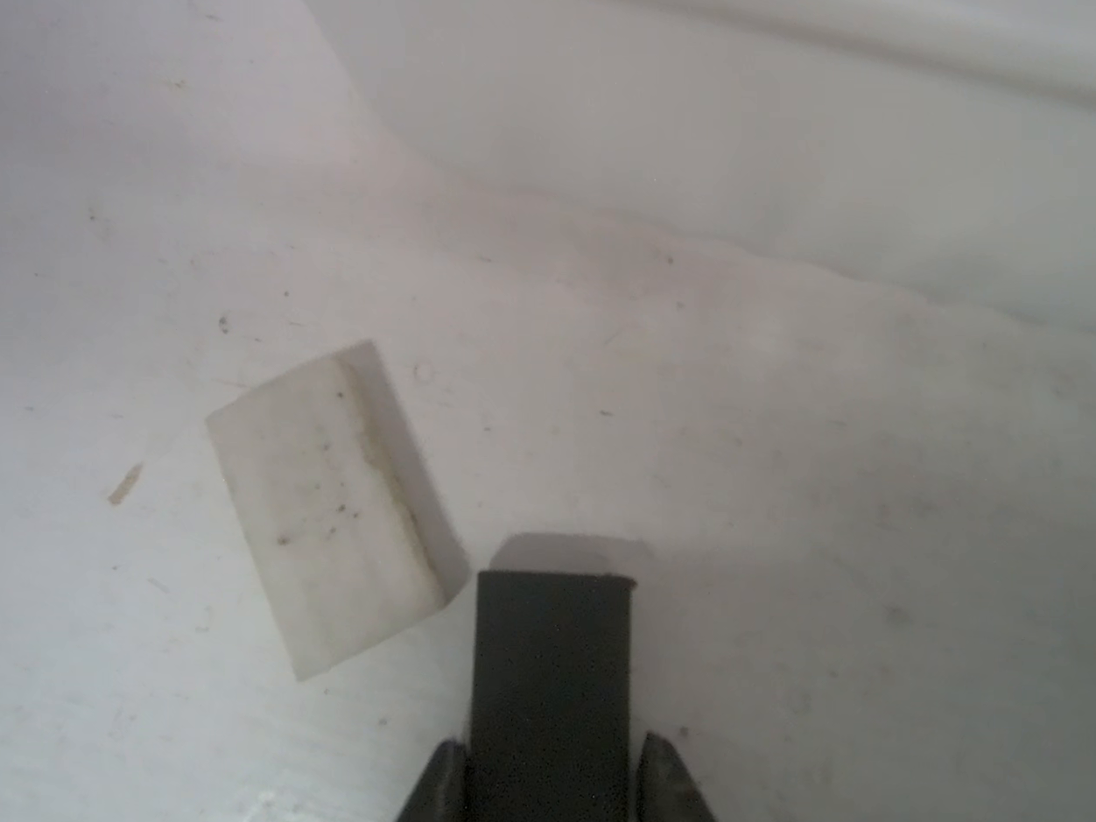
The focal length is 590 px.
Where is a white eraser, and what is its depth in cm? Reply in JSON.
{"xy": [333, 509], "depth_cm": 9.5}
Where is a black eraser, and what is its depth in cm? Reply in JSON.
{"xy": [550, 643], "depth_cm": 9.2}
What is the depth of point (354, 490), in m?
0.095
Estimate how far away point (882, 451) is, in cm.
10.5
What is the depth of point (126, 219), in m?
0.114
